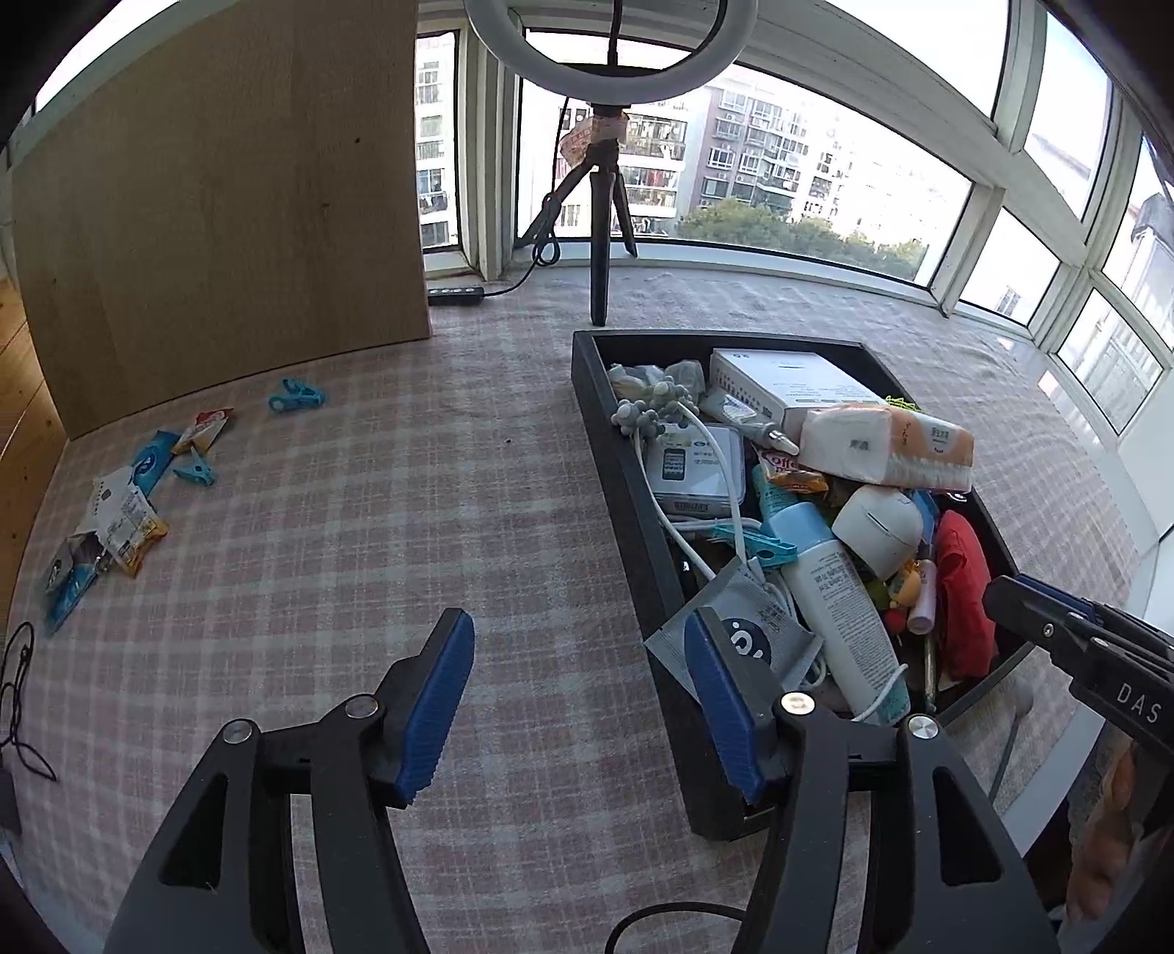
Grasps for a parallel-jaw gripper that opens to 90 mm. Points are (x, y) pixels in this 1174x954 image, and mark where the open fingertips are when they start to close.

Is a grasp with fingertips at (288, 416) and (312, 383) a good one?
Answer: Yes

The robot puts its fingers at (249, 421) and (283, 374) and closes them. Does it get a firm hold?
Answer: No

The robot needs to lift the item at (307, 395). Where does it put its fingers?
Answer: [[288, 417], [313, 380]]

